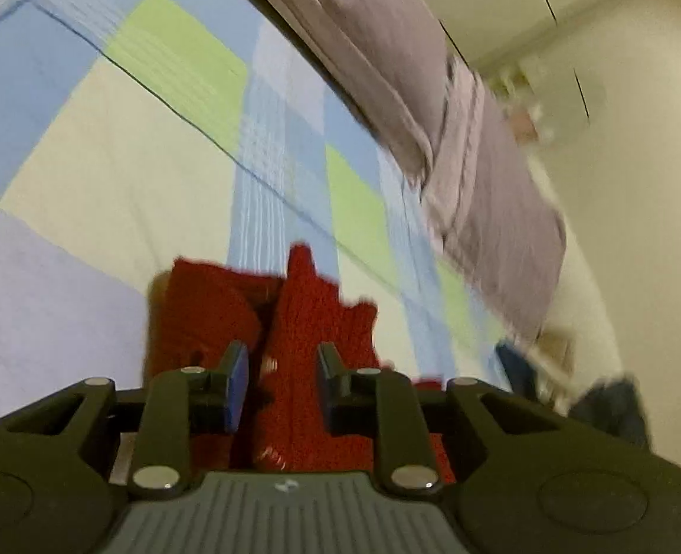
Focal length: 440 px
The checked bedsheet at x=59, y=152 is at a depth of 19.7 cm.
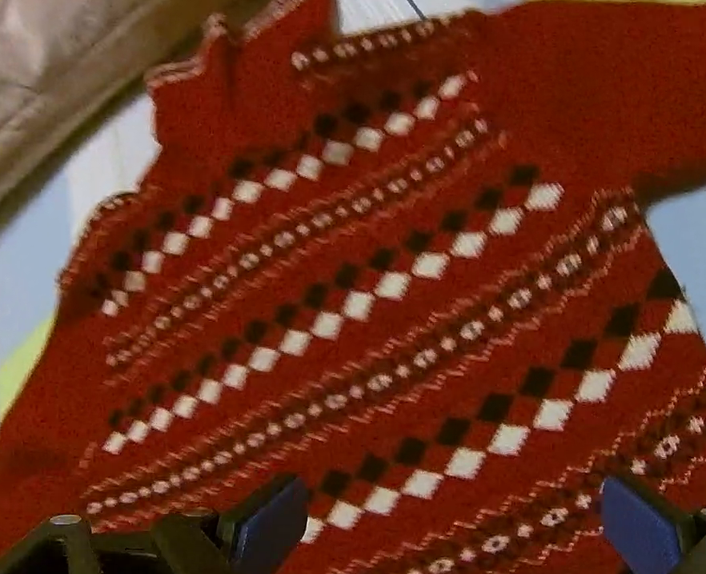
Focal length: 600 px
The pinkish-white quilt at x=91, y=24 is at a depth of 45.7 cm.
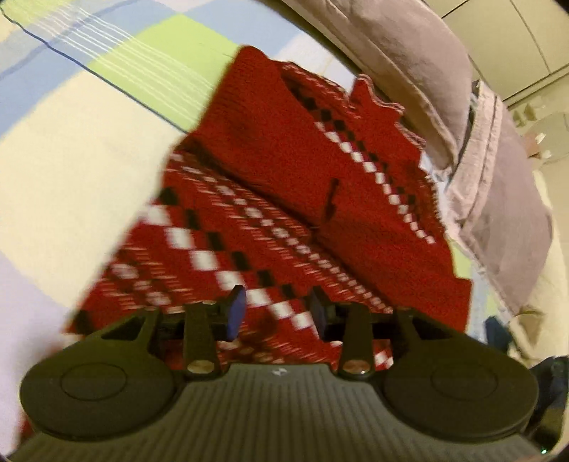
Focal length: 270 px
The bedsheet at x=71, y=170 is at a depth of 12.9 cm.
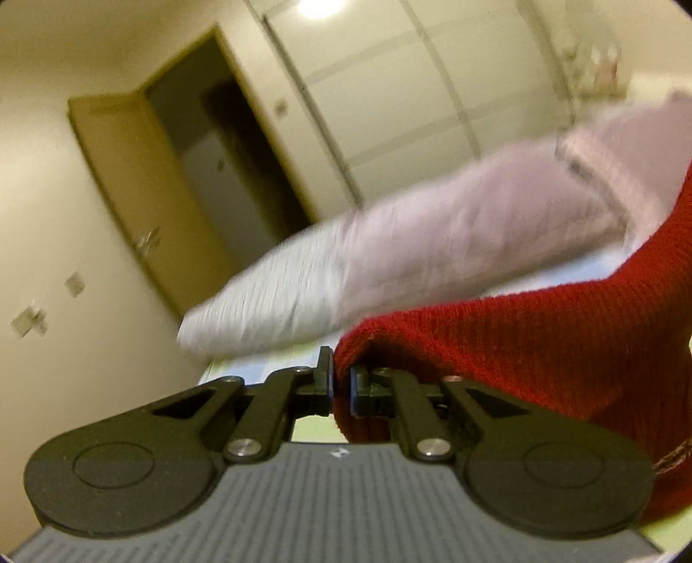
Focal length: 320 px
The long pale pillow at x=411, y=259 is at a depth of 69.5 cm.
